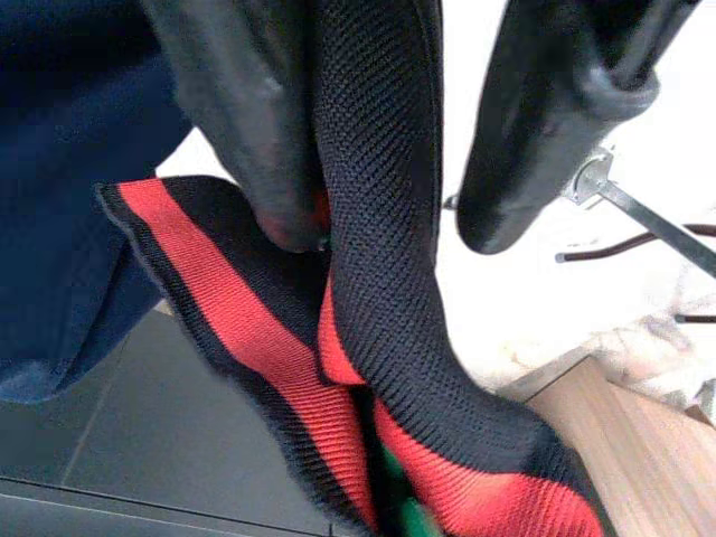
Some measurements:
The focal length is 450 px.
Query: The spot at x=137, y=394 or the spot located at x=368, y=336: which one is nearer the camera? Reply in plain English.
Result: Closer: the spot located at x=368, y=336
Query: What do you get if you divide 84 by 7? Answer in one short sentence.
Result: 84 divided by 7 is 12.
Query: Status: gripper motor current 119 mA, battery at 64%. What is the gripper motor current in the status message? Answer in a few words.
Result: 119 mA
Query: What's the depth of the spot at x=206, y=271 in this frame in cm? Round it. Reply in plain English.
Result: The camera is 11 cm from the spot at x=206, y=271.
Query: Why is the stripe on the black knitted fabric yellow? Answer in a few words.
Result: It's red, not yellow.
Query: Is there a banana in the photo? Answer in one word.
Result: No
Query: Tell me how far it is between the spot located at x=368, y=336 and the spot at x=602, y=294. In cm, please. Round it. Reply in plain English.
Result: 105 cm or so.
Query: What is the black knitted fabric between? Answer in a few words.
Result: The two dark gripper fingers
